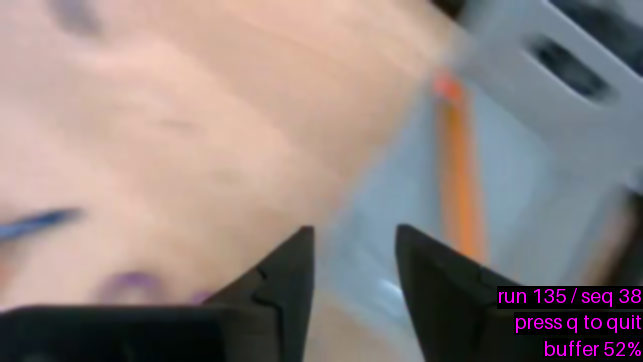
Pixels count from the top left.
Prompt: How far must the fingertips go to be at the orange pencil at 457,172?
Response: about 0.167 metres

